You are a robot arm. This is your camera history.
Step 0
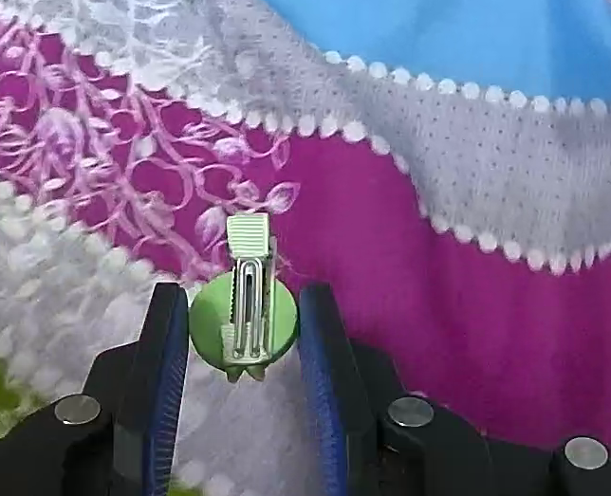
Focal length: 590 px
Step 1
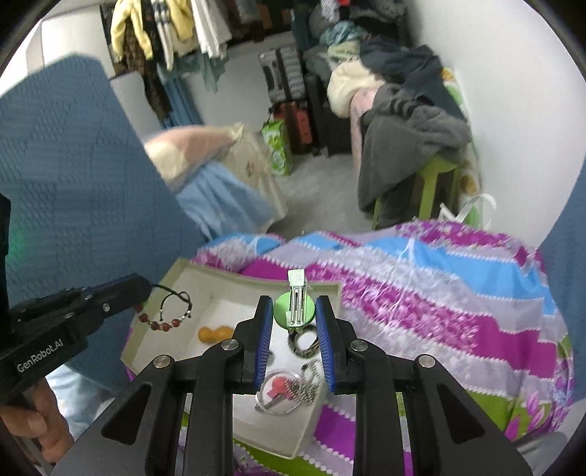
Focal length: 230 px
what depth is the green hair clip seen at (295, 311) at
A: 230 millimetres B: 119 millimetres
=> B: 119 millimetres
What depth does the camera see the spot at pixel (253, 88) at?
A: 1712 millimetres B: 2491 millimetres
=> A: 1712 millimetres
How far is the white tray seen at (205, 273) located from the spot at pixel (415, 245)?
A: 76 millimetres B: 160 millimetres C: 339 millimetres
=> C: 339 millimetres
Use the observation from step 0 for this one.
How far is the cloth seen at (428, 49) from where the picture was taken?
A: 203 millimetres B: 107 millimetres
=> A: 203 millimetres
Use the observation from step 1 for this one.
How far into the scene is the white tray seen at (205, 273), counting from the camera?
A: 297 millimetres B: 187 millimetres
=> A: 297 millimetres
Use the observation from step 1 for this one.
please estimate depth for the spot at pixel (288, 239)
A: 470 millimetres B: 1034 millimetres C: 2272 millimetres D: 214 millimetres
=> B: 1034 millimetres
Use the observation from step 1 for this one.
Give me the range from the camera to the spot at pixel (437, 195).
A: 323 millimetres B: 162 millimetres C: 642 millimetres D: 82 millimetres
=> C: 642 millimetres
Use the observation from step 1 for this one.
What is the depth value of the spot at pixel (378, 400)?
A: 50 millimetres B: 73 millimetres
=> A: 50 millimetres
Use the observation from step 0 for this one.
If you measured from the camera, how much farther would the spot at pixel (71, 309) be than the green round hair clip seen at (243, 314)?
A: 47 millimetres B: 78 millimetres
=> A: 47 millimetres
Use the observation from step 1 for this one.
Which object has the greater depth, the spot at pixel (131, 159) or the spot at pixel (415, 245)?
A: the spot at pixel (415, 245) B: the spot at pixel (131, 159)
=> A: the spot at pixel (415, 245)
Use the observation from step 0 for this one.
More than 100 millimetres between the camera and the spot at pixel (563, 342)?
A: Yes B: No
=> A: Yes
